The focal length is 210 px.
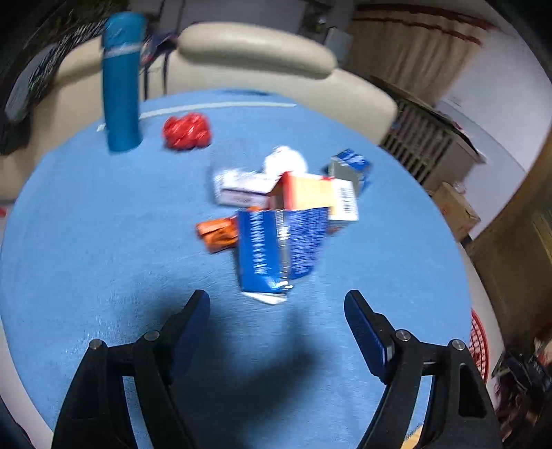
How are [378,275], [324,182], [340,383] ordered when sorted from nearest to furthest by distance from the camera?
1. [340,383]
2. [324,182]
3. [378,275]

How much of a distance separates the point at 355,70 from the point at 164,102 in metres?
4.064

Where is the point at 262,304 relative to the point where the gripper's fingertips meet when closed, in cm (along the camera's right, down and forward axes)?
(-1.0, 2.2, 4.0)

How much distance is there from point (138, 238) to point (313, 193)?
17.1cm

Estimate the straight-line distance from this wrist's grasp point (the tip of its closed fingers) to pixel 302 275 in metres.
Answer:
0.050

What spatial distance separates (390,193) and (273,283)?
0.329 m

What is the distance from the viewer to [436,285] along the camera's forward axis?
9.44 inches

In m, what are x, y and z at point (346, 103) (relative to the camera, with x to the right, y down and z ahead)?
(0.262, -0.488, 0.636)

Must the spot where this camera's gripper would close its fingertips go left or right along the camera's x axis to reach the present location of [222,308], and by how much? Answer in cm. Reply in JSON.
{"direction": "left", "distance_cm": 4.2}

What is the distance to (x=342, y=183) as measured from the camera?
0.677 feet

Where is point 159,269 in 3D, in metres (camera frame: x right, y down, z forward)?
(-0.101, 0.029, 0.163)

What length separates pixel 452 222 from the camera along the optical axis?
1.424 metres

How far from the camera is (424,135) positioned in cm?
142.1

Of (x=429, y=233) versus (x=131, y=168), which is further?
(x=429, y=233)

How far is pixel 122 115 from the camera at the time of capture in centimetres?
21.3

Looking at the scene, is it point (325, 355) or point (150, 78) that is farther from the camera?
point (150, 78)

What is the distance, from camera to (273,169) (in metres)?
0.249

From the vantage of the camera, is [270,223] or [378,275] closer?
[270,223]

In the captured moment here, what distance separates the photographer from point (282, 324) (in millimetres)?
163

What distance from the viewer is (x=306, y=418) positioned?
0.115m

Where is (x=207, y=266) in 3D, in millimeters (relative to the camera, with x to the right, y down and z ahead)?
(-60, 26, 179)

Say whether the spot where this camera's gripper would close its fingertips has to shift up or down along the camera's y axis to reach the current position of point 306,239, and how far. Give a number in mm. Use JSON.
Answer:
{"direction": "up", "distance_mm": 33}

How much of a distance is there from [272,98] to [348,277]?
610mm

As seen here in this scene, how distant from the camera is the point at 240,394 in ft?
0.390

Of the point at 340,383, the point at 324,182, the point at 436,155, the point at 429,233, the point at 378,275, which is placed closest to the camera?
the point at 340,383

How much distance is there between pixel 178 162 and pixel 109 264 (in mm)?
172

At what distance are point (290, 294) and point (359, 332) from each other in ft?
0.324
